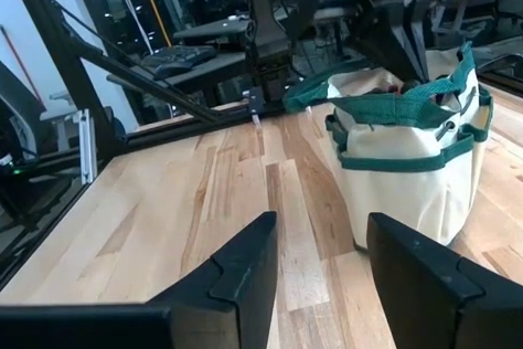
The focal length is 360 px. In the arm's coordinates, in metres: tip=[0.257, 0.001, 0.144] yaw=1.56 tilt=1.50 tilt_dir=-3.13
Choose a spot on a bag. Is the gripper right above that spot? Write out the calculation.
Bag: at (409, 137)
Going straight down, the gripper lands: below the picture
Error right in the picture ≈ 0.057 m
Error up in the picture ≈ 0.117 m
Picture right, in the arm's axes = (cos(yaw), sin(yaw)) = (cos(1.56), sin(1.56)) = (0.011, 1.000)
Picture up, in the arm's axes = (-sin(yaw), cos(yaw)) = (-1.000, 0.011)
Move = error right × picture right + error up × picture up = 0.057 × (0.011, 1.000) + 0.117 × (-1.000, 0.011) = (-0.116, 0.058) m
New position = tip + move = (0.257, 0.001) + (-0.116, 0.058) = (0.141, 0.059) m
Distance to move = √((-0.116)² + 0.058²) = 0.130 m
Lined up (within 0.02 m)? 0.130 ≥ 0.02, so no
